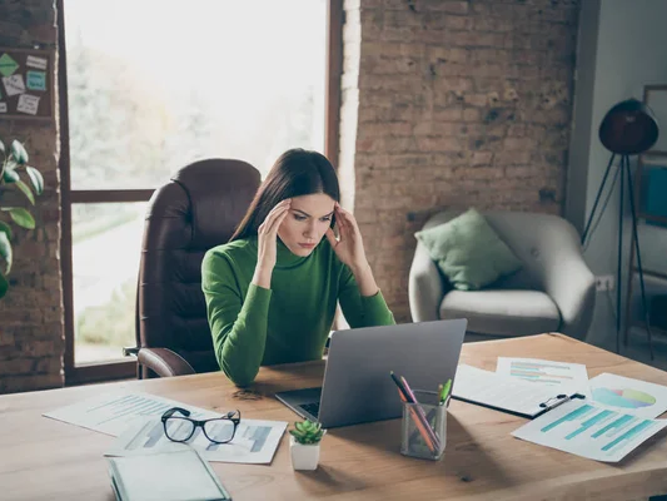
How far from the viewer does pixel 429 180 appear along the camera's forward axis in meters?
4.39

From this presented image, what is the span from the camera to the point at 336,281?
2186mm

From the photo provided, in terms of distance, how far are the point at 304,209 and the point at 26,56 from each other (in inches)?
78.4

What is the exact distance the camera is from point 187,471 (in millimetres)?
1286

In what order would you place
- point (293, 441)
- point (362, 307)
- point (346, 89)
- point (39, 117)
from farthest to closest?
point (346, 89)
point (39, 117)
point (362, 307)
point (293, 441)

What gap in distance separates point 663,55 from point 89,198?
10.7ft

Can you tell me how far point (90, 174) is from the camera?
3.82 m

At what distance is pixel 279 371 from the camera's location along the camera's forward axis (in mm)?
1879

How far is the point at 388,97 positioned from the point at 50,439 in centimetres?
308

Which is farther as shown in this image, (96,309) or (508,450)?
(96,309)

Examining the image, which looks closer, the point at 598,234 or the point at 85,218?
the point at 85,218

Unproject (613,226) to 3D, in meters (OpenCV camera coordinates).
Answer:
(1.61, -0.14, 4.66)

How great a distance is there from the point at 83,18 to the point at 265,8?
0.90 meters

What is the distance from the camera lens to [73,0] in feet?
12.1

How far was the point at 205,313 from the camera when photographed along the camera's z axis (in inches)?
94.4

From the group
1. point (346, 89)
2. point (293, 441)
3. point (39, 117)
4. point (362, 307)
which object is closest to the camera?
point (293, 441)

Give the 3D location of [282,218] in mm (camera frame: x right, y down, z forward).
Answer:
(-125, -78, 1978)

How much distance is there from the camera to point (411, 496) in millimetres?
1266

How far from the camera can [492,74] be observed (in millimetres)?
4433

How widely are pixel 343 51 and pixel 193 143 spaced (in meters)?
0.94

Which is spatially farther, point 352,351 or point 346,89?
point 346,89

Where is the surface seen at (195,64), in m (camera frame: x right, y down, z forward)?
(-0.68, -0.91, 3.98)

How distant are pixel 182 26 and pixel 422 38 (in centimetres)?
123
